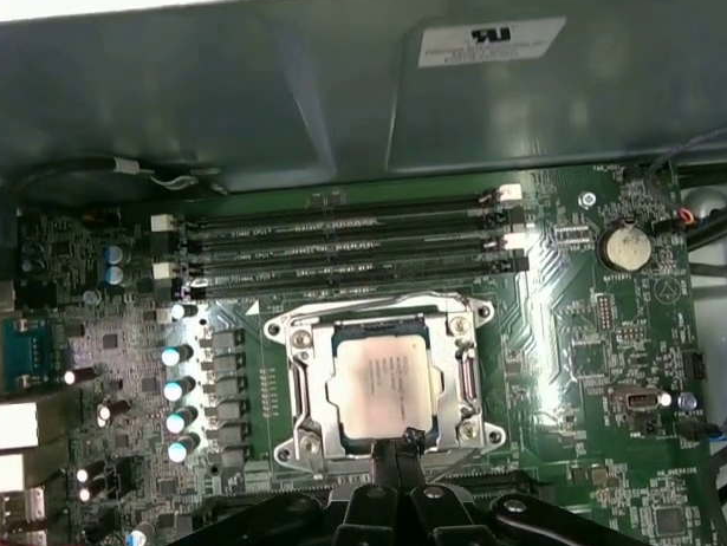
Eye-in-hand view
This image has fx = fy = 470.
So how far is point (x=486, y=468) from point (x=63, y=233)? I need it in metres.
About 0.224 m apart.
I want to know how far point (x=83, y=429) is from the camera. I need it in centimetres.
Point (x=83, y=429) sits about 21.3 cm away.
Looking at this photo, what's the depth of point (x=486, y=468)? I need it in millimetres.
The camera is 210 mm from point (x=486, y=468).
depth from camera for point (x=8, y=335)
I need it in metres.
That's 0.206 m.
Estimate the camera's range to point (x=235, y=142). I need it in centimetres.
Estimated at 16.1 cm.
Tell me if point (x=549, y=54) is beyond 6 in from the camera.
No
